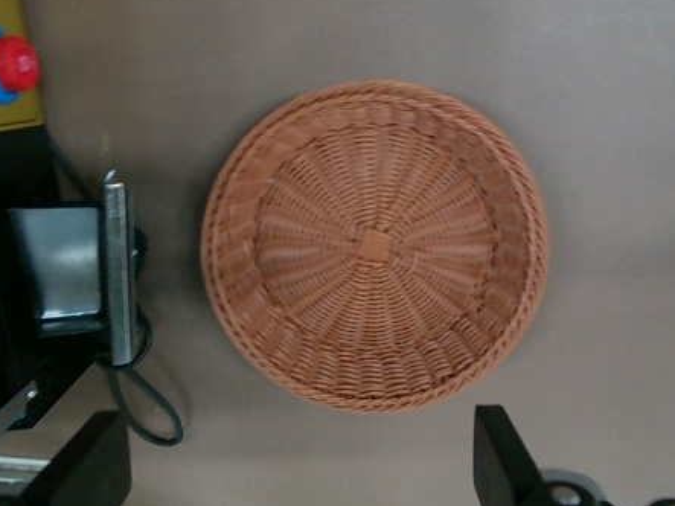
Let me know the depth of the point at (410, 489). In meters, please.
It's 0.636 meters away.
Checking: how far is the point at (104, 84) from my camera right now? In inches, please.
Roughly 20.5 inches from the viewpoint.
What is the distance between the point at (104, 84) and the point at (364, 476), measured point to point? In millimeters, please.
It's about 460 millimeters.
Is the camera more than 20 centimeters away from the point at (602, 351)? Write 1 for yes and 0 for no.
1
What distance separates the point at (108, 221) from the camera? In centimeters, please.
Roughly 47.1 centimeters.
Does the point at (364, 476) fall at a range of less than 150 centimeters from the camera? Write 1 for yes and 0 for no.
1
